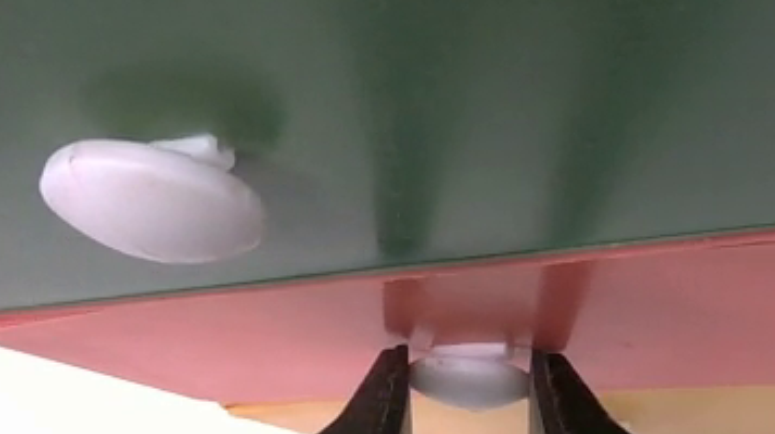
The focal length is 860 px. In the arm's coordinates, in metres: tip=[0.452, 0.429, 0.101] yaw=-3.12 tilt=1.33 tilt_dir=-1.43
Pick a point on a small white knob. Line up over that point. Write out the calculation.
Small white knob: at (157, 202)
Where the gripper would land: (468, 376)
Gap right in the image: about 0.001 m
Gap up in the image: about -0.003 m
Image right, in the arm's axes = (cos(yaw), sin(yaw)) = (cos(-3.12), sin(-3.12)) = (-1.000, -0.022)
Image up, in the arm's axes = (-sin(yaw), cos(yaw)) = (0.022, -1.000)
Move = gap right * image right + gap up * image up = 0.001 * (-1.000, -0.022) + (-0.003) * (0.022, -1.000) = (-0.001, 0.003) m
Goal = tip + move = (0.452, 0.429) + (-0.001, 0.003) = (0.451, 0.432) m
Distance to move = sqrt((-0.001)^2 + 0.003^2) = 0.003 m
Already lined up (within 0.02 m)? 0.003 < 0.02, so yes
